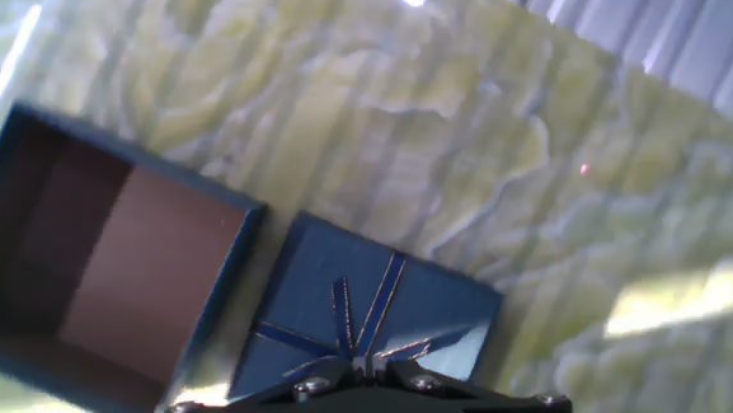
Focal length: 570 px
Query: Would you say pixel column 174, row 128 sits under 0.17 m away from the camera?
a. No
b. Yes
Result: a.
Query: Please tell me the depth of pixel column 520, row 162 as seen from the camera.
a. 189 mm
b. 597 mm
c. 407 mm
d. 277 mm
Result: c.
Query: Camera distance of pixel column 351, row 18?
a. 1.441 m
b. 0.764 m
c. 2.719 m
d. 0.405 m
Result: d.
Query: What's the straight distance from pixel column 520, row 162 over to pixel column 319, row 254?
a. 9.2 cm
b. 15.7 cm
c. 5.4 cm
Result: b.
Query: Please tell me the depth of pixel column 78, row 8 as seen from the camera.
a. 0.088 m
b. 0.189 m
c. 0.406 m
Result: c.
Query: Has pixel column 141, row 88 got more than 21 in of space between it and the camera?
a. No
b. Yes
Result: a.
